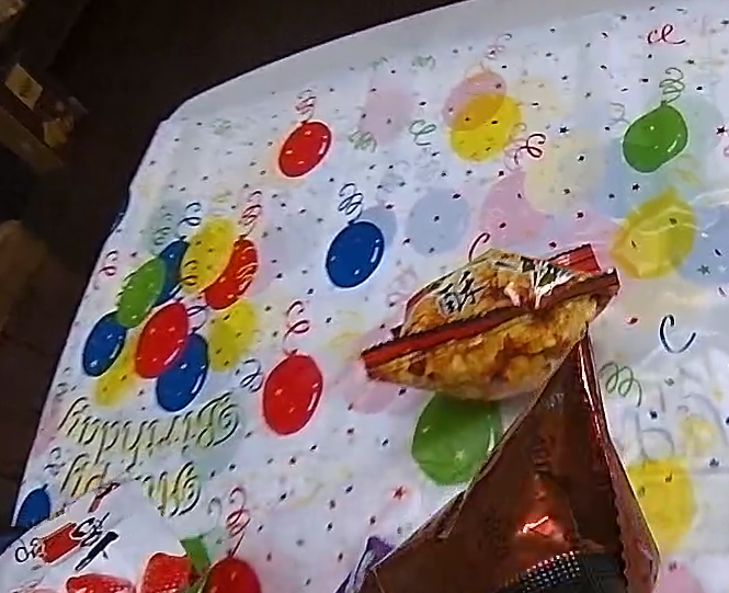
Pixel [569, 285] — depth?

It's about 31.1 cm away.

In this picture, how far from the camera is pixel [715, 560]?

About 28.6 cm from the camera.

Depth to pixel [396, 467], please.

Pixel [396, 467] sits about 38.0 cm away.

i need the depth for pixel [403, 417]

I'd estimate 39.3 cm.

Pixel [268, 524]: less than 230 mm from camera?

no

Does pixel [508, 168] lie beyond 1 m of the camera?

no

